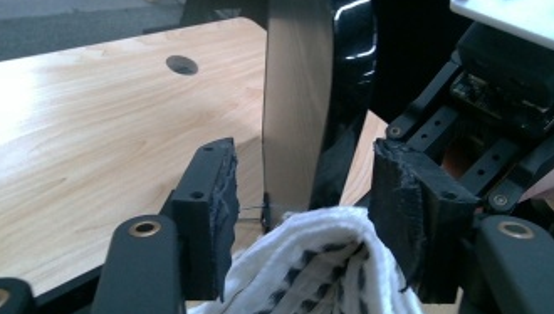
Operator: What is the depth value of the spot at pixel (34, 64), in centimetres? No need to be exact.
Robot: 44 centimetres
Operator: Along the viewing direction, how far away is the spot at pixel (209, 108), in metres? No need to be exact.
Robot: 0.51 metres
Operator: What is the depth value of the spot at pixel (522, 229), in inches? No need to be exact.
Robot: 3 inches
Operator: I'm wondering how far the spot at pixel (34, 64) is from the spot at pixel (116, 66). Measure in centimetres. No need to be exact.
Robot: 10 centimetres
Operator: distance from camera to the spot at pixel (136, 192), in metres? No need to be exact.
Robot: 0.37 metres
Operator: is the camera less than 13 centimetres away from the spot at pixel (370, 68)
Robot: Yes
